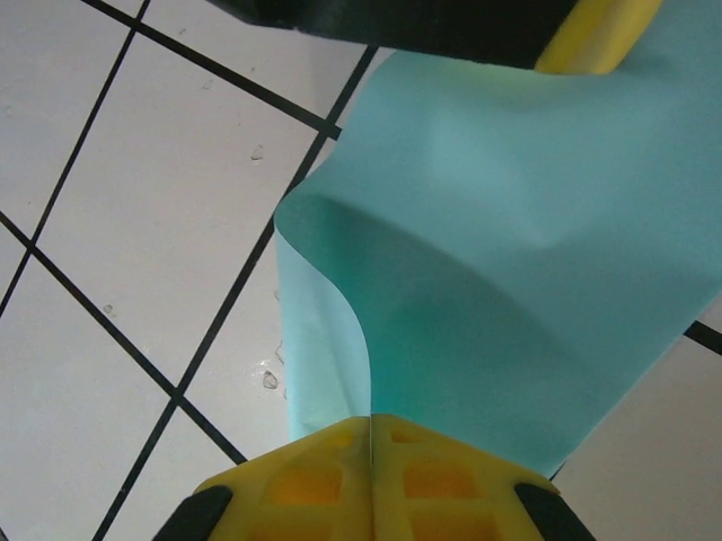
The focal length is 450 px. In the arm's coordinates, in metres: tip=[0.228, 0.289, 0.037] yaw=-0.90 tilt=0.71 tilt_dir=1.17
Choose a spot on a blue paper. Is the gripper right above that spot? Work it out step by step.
Blue paper: at (500, 247)
Going straight down, the gripper lands at: (406, 419)
Error right in the picture ≈ 0.026 m
Error up in the picture ≈ 0.043 m
Picture right, in the arm's axes = (cos(yaw), sin(yaw)) = (cos(-0.90), sin(-0.90)) = (0.622, -0.783)
Picture up, in the arm's axes = (-sin(yaw), cos(yaw)) = (0.783, 0.622)
Move = error right * picture right + error up * picture up = 0.026 * (0.622, -0.783) + 0.043 * (0.783, 0.622) = (0.050, 0.006) m
Target = tip + move = (0.228, 0.289) + (0.050, 0.006) = (0.278, 0.295) m
Distance to move = sqrt(0.050^2 + 0.006^2) = 0.050 m
Lined up (within 0.02 m)? 0.050 >= 0.02, so no
